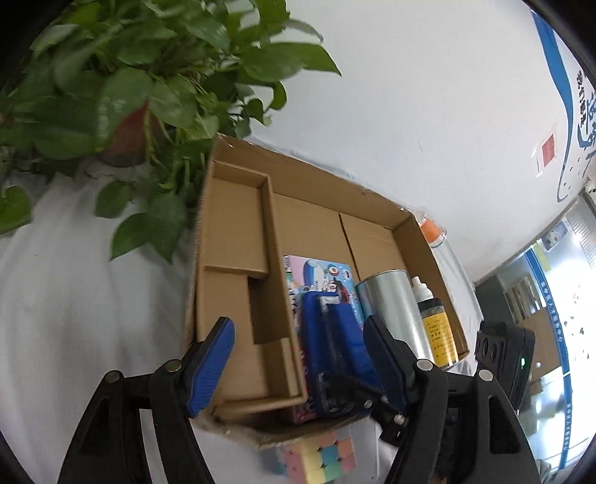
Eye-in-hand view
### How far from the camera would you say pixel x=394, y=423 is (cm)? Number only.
15.8

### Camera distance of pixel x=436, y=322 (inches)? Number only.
12.7

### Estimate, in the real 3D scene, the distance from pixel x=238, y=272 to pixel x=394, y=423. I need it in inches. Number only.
8.8

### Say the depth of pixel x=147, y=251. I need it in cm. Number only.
24.5

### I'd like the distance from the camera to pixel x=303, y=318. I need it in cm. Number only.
26.0

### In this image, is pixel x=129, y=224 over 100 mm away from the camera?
Yes.

